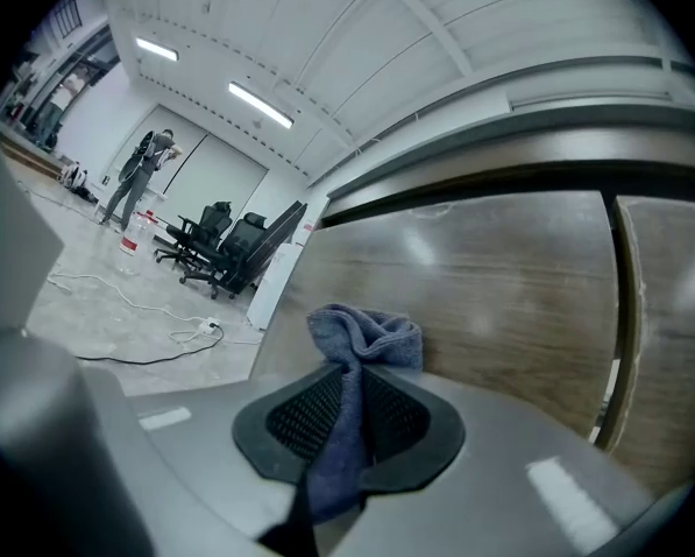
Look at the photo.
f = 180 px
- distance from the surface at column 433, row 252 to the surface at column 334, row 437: 5 in
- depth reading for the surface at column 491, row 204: 4 in
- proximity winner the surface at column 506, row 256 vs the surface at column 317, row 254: the surface at column 506, row 256
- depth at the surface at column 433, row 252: 4 in
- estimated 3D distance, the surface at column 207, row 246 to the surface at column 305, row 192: 101 in
